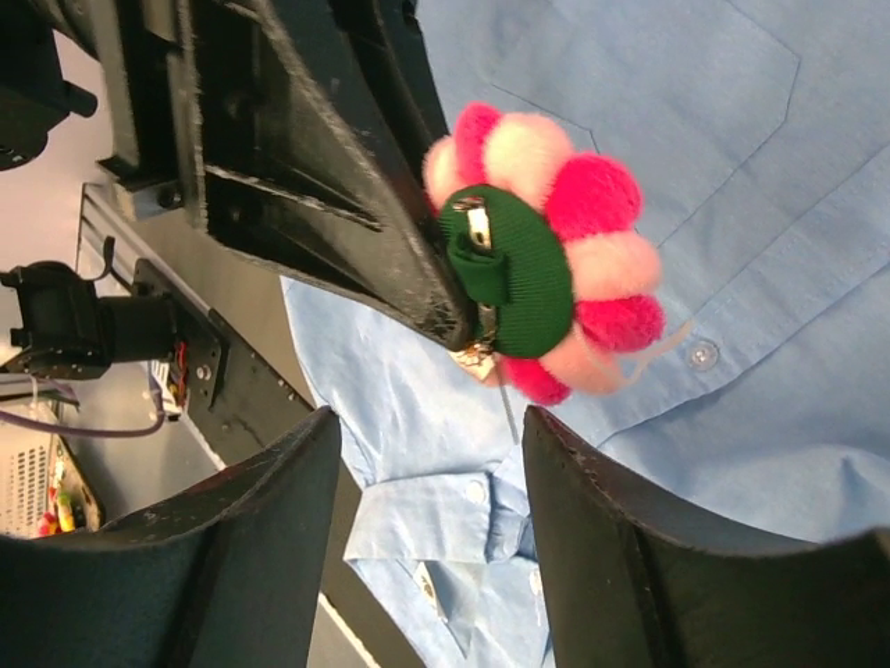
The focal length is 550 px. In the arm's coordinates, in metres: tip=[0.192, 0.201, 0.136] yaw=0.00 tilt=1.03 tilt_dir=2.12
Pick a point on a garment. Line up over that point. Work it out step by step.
Garment: at (743, 107)
Going straight down, the gripper lands at: (614, 374)
Gap right in the image ≈ 0.049 m
Gap up in the image ≈ 0.104 m
Image right, in the arm's axes = (cos(yaw), sin(yaw)) = (cos(0.00), sin(0.00)) = (1.000, 0.000)
Image up, in the arm's axes = (-sin(yaw), cos(yaw)) = (0.000, 1.000)
Move = gap right × image right + gap up × image up = 0.049 × (1.000, 0.000) + 0.104 × (0.000, 1.000) = (0.049, 0.104) m
New position = tip + move = (0.192, 0.201) + (0.049, 0.104) = (0.241, 0.305) m
Length of the move = √(0.049² + 0.104²) = 0.115 m
Lined up to begin with (within 0.02 m)? 0.115 ≥ 0.02, so no
